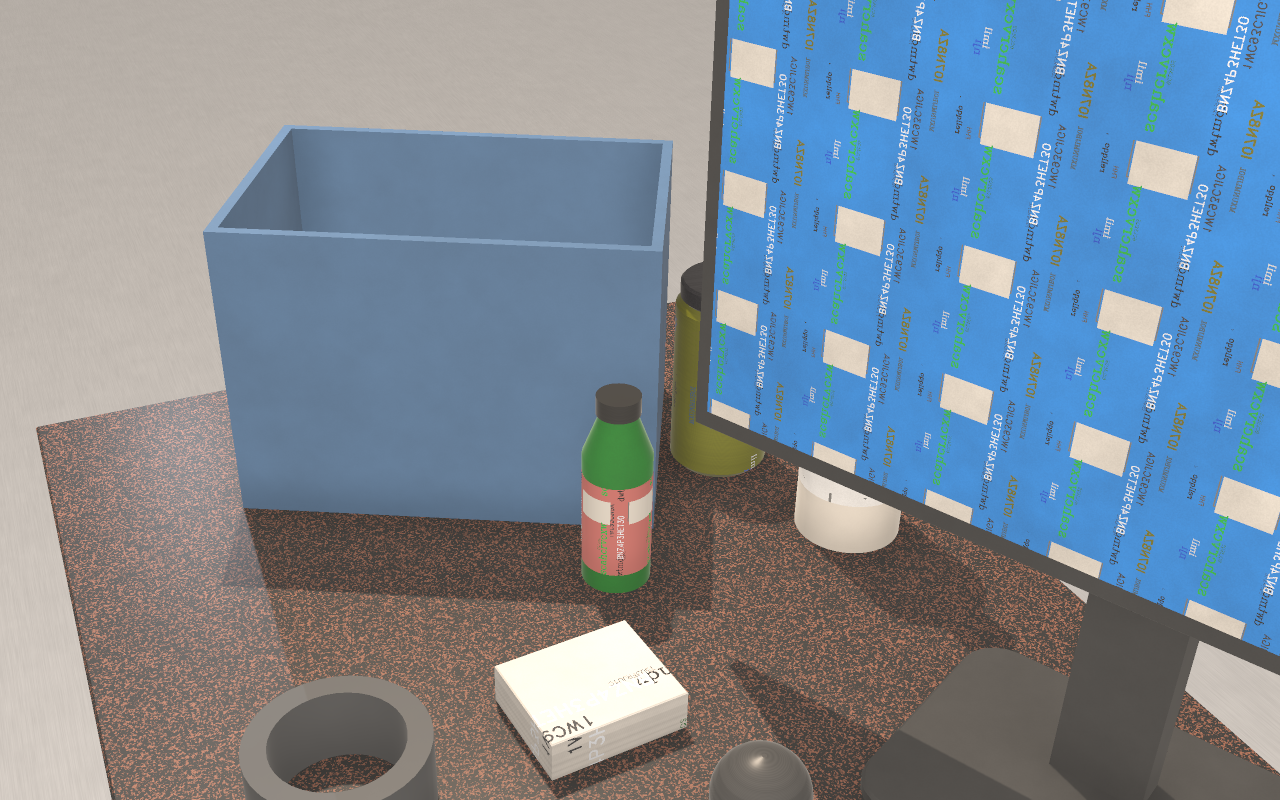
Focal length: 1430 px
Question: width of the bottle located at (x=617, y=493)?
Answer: Somewhere near 4.6 centimeters.

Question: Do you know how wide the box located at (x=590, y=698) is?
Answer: About 9.6 centimeters.

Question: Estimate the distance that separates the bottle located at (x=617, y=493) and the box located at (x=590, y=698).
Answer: 14.5 centimeters or so.

